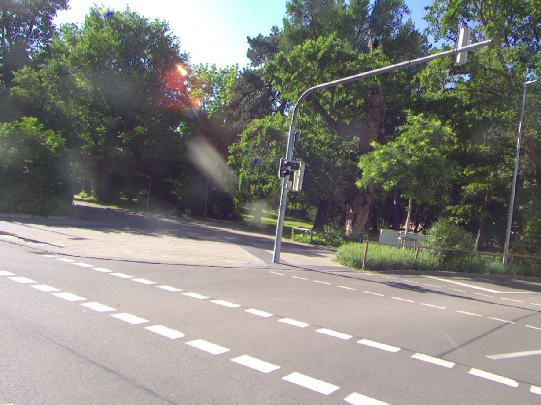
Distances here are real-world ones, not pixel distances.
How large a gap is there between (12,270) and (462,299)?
31.3ft

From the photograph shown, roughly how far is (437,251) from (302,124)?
1130cm

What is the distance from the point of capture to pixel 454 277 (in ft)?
49.8

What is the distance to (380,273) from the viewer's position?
1391 centimetres

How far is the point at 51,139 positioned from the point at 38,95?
12.6ft

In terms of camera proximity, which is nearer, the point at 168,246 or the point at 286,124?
the point at 168,246

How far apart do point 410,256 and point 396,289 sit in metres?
5.09

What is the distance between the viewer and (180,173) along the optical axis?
60.2 metres

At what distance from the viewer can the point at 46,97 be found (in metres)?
22.9

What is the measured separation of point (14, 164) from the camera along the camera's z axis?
20025 millimetres

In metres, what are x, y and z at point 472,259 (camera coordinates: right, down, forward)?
(9.04, 2.46, 18.59)

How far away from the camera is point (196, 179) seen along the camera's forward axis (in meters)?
50.3

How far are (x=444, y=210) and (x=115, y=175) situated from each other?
1500 inches

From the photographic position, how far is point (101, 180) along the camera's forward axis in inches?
1841

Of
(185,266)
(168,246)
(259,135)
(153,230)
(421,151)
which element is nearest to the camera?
(185,266)

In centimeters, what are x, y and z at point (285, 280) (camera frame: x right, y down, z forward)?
(37, 180, 1030)

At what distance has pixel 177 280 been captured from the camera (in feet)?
29.5

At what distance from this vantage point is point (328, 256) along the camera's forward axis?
18.0 metres

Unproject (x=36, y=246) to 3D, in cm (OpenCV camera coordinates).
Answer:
(-621, 115, 1222)

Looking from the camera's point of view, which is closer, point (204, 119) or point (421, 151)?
point (421, 151)

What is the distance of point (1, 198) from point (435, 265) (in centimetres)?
1811

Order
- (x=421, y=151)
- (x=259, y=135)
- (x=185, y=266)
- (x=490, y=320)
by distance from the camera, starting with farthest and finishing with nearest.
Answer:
(x=259, y=135) → (x=421, y=151) → (x=185, y=266) → (x=490, y=320)

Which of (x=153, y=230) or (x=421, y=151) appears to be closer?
(x=421, y=151)
